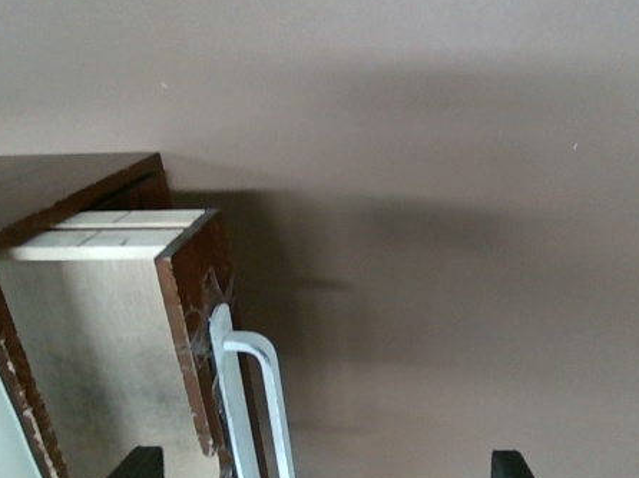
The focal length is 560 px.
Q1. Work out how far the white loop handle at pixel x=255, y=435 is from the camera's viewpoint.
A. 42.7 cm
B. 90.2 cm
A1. A

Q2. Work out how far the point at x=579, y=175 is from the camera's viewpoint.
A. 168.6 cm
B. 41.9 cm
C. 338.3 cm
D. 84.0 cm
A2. B

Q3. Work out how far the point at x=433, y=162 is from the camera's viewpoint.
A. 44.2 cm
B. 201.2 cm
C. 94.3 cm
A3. A

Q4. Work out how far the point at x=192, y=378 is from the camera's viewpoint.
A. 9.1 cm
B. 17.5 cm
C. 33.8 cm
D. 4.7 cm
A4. C

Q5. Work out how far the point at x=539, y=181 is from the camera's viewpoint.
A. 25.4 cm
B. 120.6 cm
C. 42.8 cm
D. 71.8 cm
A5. C

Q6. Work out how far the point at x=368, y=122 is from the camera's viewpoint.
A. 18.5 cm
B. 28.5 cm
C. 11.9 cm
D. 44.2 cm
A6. D

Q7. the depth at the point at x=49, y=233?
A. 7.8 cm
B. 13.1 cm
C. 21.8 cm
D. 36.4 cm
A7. D

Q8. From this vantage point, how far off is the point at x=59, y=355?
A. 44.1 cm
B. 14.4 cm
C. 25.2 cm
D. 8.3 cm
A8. A

